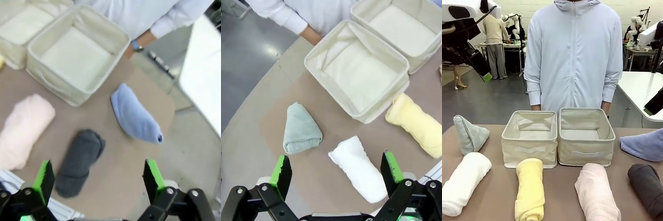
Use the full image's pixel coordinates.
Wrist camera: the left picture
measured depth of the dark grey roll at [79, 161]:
43.8 cm
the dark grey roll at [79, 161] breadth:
8.1 cm
